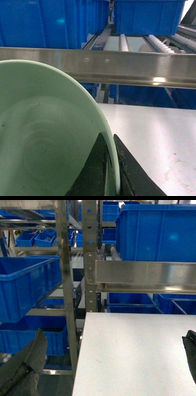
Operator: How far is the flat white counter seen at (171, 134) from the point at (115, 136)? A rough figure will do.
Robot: 429mm.
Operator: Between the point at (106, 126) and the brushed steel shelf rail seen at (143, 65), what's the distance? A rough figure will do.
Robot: 422mm.
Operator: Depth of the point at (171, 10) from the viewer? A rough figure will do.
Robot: 829mm.
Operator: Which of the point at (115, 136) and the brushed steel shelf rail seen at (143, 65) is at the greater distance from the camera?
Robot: The brushed steel shelf rail seen at (143, 65).
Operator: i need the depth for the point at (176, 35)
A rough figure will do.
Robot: 913mm.
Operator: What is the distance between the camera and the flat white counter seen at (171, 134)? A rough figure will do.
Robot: 458mm.
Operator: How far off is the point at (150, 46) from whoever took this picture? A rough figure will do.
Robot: 744mm.
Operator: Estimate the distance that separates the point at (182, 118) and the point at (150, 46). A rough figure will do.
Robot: 376mm.
